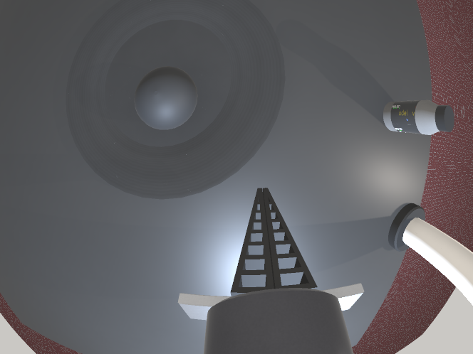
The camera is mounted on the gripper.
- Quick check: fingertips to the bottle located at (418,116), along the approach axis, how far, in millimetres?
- Measured along the approach axis, the fingertips are short of the bottle located at (418,116) by 37 millimetres.
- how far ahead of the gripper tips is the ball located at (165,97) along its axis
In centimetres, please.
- The forward distance from the fingertips along the gripper's pointing direction to the ball located at (165,97) is 0.6 centimetres.
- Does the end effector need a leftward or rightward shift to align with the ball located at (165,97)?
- Relative to the end effector, the ball located at (165,97) falls on the left.
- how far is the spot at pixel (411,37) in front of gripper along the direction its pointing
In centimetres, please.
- Only counting the approach direction, the spot at pixel (411,37) is forward of the fingertip plane by 15.2 centimetres.
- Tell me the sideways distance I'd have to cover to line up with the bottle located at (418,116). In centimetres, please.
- The side offset from the fingertips to the bottle located at (418,116) works out to 18.2 centimetres right.
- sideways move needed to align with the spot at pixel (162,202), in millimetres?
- Laterally, the spot at pixel (162,202) lies away from the gripper tips by 110 millimetres left.
